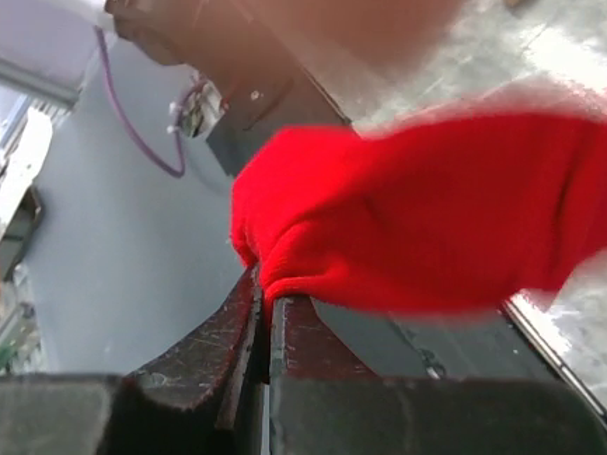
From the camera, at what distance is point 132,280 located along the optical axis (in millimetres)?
635

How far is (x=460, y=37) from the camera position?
16.84 inches

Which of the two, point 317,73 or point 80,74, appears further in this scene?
point 80,74

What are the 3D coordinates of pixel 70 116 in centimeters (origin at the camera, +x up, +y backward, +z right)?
(17.0, -82.8, -35.6)

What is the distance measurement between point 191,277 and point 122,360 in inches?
5.45

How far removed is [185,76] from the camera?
2.141ft

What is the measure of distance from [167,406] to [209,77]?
57.6 cm

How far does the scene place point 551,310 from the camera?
346 mm

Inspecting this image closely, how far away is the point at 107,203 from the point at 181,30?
0.963 ft

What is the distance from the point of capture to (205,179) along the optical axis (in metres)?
0.59

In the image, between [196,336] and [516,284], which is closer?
[196,336]

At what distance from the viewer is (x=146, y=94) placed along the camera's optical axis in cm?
70.0

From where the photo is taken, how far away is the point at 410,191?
15.3 centimetres

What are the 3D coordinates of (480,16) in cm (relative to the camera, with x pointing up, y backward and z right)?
(16.4, -42.0, 13.6)

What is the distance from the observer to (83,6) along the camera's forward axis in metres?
0.47

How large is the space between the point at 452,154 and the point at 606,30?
10.73 inches

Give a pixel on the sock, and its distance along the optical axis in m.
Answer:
(463, 210), 0.161 m

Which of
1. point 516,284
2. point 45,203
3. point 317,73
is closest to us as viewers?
point 516,284
